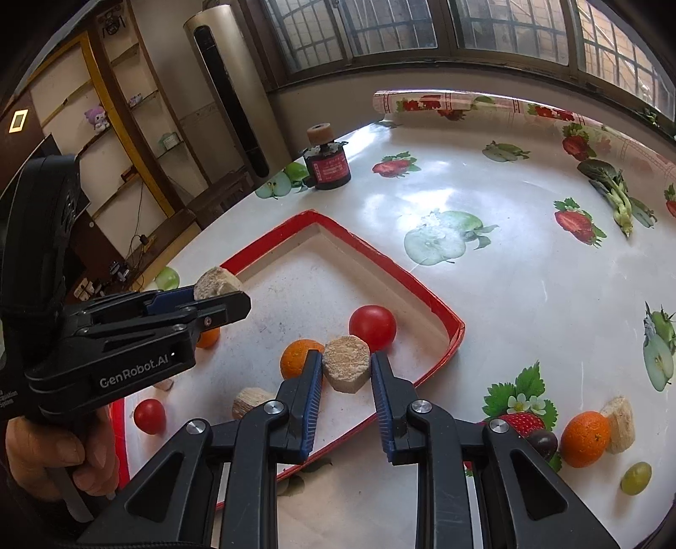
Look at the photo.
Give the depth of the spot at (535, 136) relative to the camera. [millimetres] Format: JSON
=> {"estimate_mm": 319}
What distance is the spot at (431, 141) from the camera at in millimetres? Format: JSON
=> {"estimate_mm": 393}
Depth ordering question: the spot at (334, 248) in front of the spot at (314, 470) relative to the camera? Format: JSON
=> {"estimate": false}
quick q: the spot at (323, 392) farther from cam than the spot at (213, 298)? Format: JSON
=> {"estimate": true}
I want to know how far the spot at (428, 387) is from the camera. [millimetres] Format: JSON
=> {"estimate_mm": 157}
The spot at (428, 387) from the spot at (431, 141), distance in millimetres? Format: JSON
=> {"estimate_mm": 420}
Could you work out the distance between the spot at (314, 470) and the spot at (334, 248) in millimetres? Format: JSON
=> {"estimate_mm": 201}
